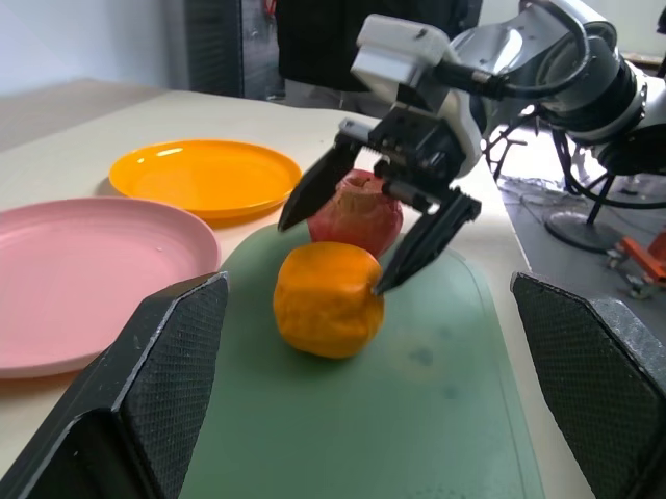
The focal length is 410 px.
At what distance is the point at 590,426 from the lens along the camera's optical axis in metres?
0.071

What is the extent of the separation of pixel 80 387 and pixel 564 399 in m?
0.085

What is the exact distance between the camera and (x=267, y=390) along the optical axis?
8.97 inches

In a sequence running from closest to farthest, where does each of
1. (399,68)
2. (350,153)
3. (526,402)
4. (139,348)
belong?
(139,348)
(399,68)
(526,402)
(350,153)

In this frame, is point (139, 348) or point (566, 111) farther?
point (566, 111)

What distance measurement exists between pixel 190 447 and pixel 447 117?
215 millimetres

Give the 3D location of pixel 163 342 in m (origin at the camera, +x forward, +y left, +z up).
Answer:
(0.067, 0.028, -0.015)

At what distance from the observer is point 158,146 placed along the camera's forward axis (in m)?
0.485

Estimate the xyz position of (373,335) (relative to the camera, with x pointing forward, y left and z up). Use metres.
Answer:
(0.241, -0.023, -0.050)

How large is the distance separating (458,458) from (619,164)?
290mm

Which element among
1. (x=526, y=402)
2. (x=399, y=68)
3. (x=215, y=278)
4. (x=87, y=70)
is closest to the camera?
(x=215, y=278)

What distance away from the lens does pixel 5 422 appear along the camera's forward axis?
7.82 inches

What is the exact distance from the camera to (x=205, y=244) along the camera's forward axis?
32.1cm

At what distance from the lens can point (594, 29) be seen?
0.279 meters

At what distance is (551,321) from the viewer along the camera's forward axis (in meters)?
0.084

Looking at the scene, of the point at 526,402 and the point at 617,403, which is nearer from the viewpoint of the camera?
the point at 617,403

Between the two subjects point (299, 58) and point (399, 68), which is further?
point (299, 58)

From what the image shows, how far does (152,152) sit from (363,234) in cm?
30.3

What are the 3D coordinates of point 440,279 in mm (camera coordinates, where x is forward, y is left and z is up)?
(335, -87, -23)

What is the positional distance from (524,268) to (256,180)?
29.4cm

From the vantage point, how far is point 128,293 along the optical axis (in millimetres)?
281

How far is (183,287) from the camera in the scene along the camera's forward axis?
0.082 metres

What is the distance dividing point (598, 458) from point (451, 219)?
0.181m
